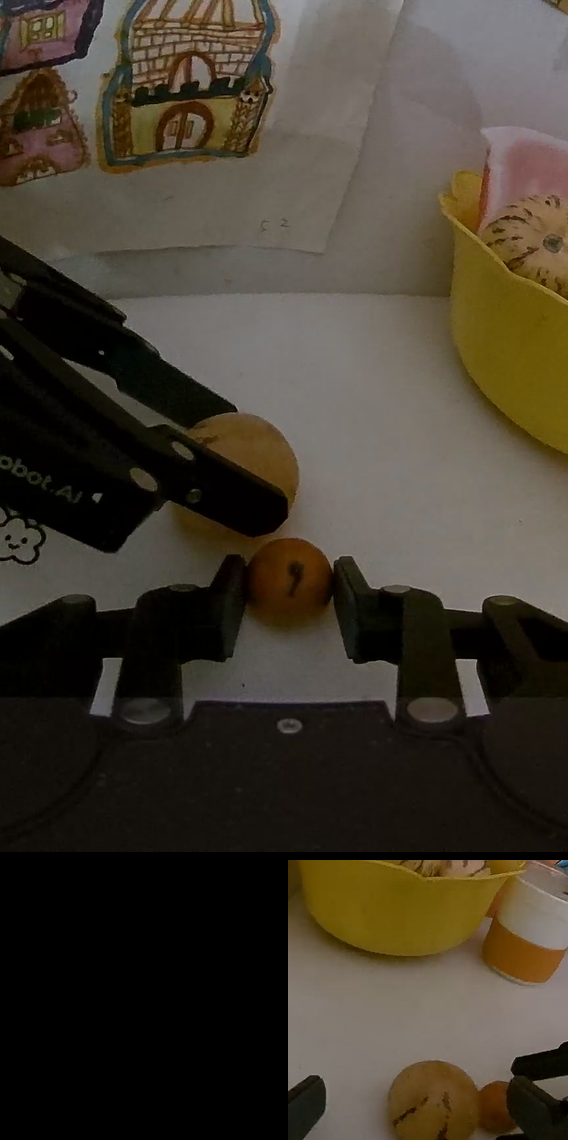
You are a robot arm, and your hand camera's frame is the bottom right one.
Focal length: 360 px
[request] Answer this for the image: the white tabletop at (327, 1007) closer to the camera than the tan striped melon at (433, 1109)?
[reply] no
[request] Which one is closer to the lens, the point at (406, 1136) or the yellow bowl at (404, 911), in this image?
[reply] the point at (406, 1136)
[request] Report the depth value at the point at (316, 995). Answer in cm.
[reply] 23.5 centimeters
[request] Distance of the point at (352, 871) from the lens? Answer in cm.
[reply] 21.4 centimeters
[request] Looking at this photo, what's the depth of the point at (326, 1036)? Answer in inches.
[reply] 8.2 inches
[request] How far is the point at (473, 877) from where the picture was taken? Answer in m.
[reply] 0.222 meters
